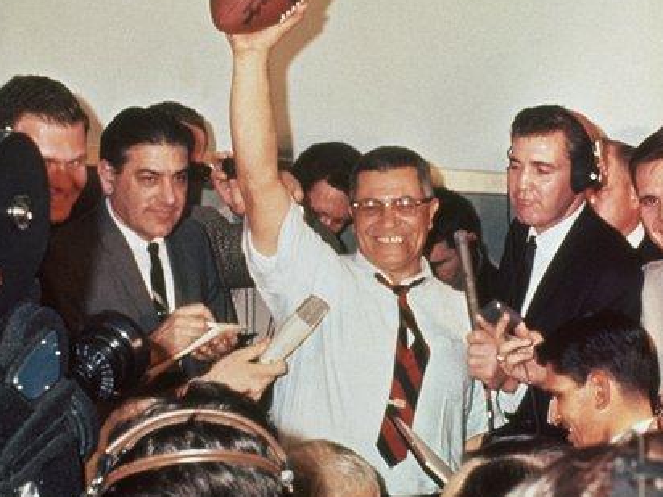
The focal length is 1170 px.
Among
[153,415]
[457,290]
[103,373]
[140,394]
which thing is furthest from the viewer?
[457,290]

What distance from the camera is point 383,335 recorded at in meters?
3.32

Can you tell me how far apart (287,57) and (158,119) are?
4.98ft

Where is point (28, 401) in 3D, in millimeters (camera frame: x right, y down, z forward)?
(-394, 198, 1507)

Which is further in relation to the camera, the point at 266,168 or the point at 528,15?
the point at 528,15

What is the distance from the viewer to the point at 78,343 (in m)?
2.12

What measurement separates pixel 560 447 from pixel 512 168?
175cm

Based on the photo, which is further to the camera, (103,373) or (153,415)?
(103,373)

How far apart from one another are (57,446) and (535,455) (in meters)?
0.88

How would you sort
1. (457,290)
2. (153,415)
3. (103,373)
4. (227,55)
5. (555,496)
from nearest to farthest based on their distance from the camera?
(555,496), (153,415), (103,373), (457,290), (227,55)

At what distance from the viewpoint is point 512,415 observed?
3437 mm

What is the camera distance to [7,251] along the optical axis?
154 cm

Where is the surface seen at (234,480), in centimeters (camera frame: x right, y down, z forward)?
(-12, 29, 147)

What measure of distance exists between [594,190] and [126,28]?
1992mm

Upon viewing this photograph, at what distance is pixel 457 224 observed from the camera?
440 centimetres

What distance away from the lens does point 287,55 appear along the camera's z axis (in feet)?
16.0

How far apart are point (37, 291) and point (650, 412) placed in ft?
5.80

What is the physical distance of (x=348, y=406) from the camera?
3247 mm

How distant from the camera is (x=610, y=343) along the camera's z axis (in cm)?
294

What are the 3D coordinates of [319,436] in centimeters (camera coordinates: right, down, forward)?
(-3, 52, 324)

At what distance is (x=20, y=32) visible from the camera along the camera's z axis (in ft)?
15.1

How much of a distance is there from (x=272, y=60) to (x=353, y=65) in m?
0.35

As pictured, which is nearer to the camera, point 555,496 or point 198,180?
point 555,496
